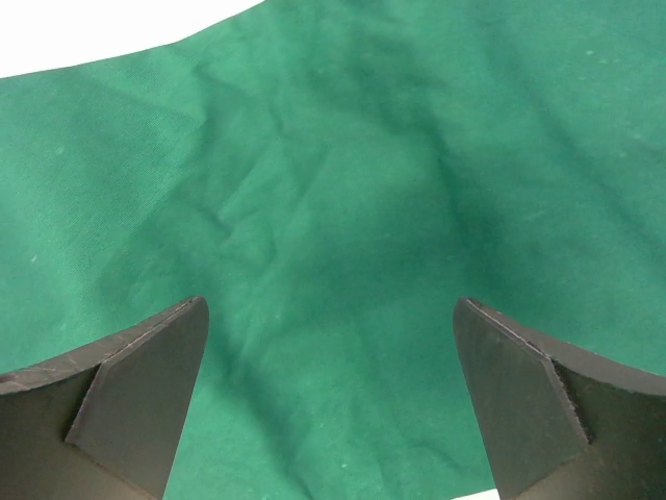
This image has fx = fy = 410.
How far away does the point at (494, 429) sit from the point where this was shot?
4.3 in
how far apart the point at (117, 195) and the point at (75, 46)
3.5 in
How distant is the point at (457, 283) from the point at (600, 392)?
6.5 in
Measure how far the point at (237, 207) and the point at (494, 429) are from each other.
6.7 in
